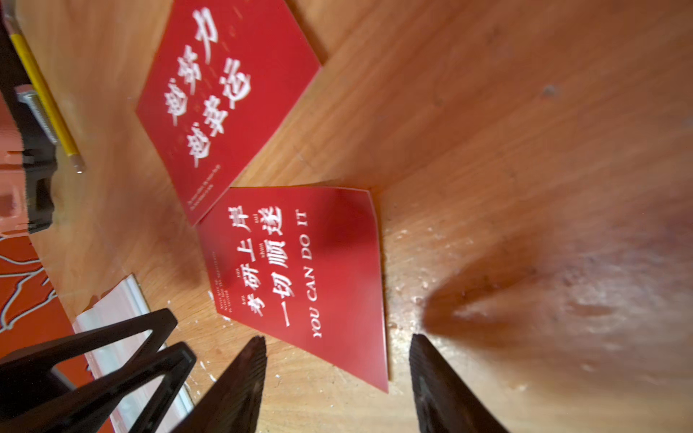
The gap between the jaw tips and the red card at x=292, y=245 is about 0.054 m.
